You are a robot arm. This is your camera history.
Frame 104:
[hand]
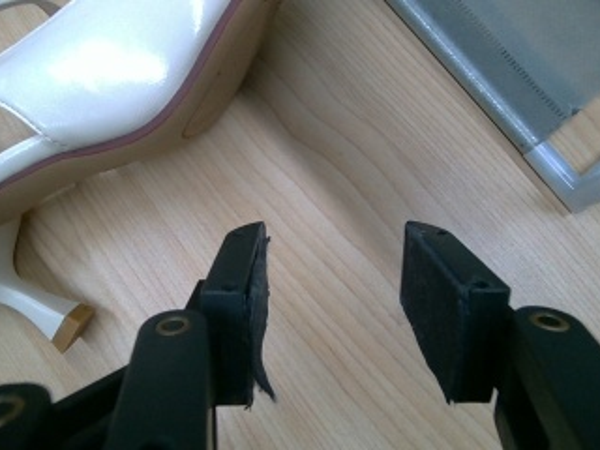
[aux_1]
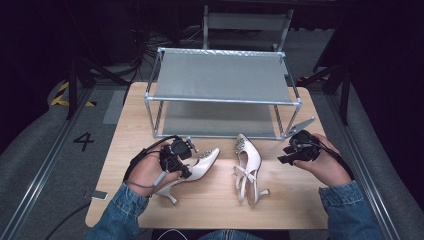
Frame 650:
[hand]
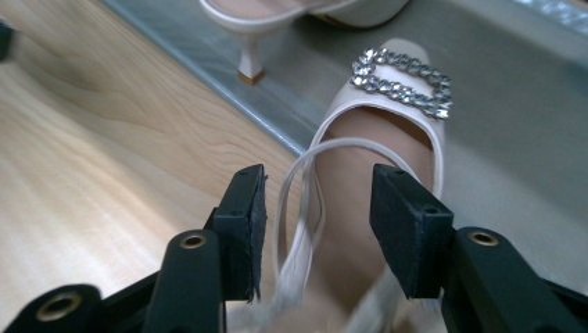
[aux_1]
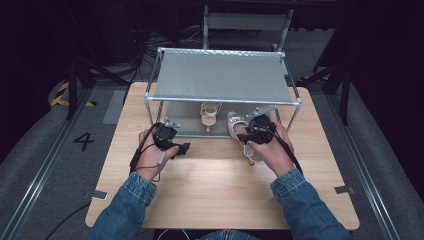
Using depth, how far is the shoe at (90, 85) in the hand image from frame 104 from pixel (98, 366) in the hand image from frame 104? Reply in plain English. Measured point to point, the shoe at (90, 85) in the hand image from frame 104 and pixel (98, 366) in the hand image from frame 104 are 117 mm apart.
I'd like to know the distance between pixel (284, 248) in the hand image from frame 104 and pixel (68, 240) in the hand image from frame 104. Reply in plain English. The segment joining pixel (284, 248) in the hand image from frame 104 and pixel (68, 240) in the hand image from frame 104 has a length of 96 mm.
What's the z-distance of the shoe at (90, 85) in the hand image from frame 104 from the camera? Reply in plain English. The photo places the shoe at (90, 85) in the hand image from frame 104 at a depth of 120 mm.
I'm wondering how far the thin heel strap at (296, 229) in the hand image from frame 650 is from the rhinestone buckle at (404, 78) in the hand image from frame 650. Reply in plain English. The rhinestone buckle at (404, 78) in the hand image from frame 650 and the thin heel strap at (296, 229) in the hand image from frame 650 sit about 108 mm from each other.
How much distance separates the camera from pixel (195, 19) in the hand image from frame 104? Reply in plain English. The camera is separated from pixel (195, 19) in the hand image from frame 104 by 118 mm.
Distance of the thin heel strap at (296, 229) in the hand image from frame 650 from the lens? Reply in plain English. The camera is separated from the thin heel strap at (296, 229) in the hand image from frame 650 by 188 mm.
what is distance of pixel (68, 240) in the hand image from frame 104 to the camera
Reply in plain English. The camera sees pixel (68, 240) in the hand image from frame 104 at a depth of 180 mm.
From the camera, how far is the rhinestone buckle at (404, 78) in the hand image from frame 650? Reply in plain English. The rhinestone buckle at (404, 78) in the hand image from frame 650 is at a depth of 163 mm.
